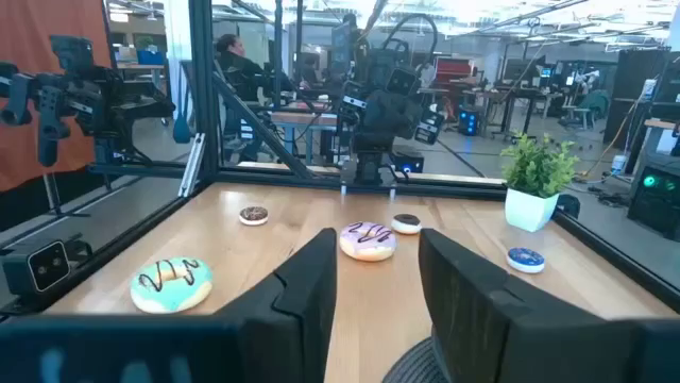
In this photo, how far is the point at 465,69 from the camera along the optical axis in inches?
161.88

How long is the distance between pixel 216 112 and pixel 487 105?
417.1cm

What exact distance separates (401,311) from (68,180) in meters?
3.515

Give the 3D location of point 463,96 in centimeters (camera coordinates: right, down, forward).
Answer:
(153.7, -117.8, 419.5)

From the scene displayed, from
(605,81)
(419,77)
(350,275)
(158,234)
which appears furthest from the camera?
(605,81)

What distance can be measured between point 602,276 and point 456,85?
4.082 meters

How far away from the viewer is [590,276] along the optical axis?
0.478 meters

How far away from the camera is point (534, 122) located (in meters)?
4.297

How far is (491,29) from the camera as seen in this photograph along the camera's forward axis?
399.7 centimetres

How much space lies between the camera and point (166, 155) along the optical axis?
93.8 cm

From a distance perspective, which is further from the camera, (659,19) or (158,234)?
(659,19)

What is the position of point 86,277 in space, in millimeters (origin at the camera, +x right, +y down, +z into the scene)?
(-308, 103, 415)

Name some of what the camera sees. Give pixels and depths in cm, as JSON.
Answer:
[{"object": "pink donut", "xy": [368, 239], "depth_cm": 49.2}, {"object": "green donut", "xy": [170, 284], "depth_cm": 35.9}]

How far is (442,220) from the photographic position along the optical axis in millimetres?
636

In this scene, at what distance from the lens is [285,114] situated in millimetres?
2081

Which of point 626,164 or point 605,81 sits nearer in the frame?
point 626,164

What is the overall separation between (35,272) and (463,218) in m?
0.630

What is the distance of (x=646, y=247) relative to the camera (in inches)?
102.60
